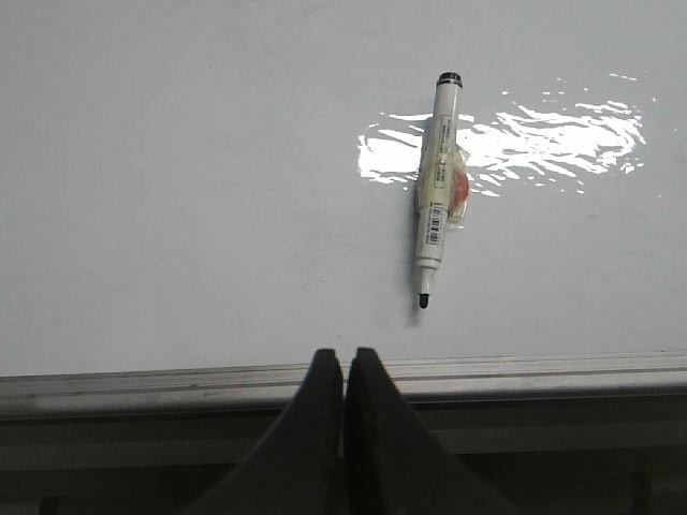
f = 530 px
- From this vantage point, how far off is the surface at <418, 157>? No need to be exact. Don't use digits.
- Thirty-two centimetres
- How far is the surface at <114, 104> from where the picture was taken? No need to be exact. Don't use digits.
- Thirty-three centimetres
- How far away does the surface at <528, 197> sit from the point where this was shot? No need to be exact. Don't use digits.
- Thirty-two centimetres
